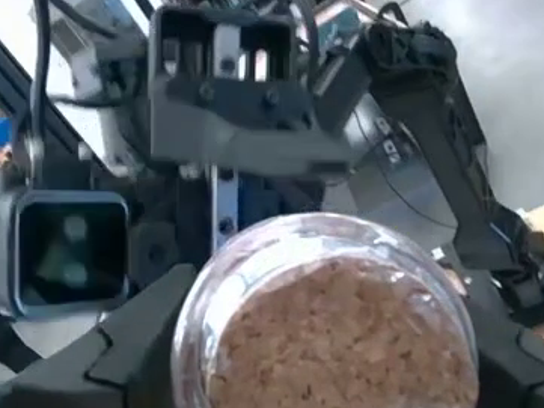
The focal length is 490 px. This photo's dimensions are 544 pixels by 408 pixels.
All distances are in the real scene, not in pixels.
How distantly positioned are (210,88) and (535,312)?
61.6cm

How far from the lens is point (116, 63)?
24.4 cm

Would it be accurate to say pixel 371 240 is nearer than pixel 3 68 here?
Yes

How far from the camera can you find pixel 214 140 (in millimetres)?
154

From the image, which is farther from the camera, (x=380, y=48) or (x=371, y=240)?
(x=380, y=48)

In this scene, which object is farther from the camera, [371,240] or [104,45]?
[104,45]

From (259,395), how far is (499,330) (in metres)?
0.04

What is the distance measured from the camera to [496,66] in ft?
9.74

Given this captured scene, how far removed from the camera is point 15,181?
17.7 cm

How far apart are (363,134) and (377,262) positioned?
2574 mm

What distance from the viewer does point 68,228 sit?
18.0cm

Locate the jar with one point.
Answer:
(324, 342)

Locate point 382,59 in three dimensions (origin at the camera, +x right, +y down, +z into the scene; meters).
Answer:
(0.091, -0.121, 0.414)

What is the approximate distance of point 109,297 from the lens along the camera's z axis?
0.18 m

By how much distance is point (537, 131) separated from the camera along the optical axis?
7.564 feet

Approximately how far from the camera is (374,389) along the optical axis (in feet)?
0.22

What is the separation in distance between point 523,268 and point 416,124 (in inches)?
9.99

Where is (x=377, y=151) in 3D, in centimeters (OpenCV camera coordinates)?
(52.2, -26.3, 246.9)
